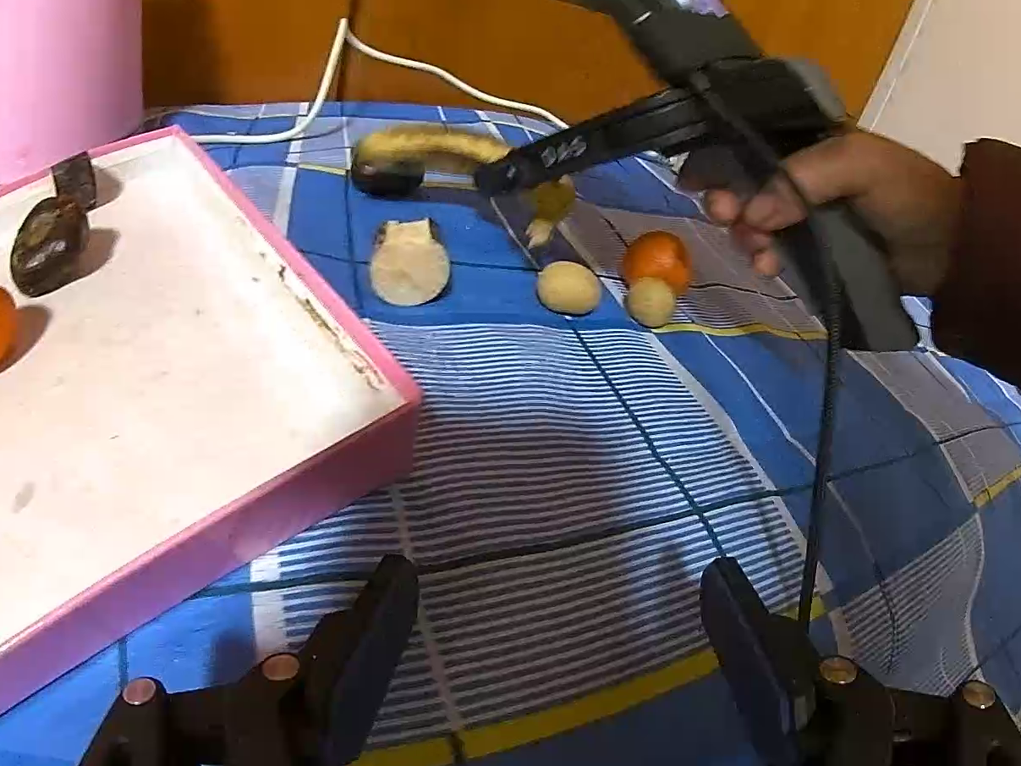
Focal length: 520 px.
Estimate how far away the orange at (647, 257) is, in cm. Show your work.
Actual size ~ 3.5 cm
Endpoints: (624, 254), (690, 265)
Apparent size = sqrt((690 - 624)**2 + (265 - 254)**2) = 67 px
Depth = focal length * actual size / apparent size = 520 * 3.5 / 67 = 27.2 cm
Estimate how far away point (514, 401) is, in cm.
18.2
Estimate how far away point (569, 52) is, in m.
0.468
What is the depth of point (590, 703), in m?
0.115
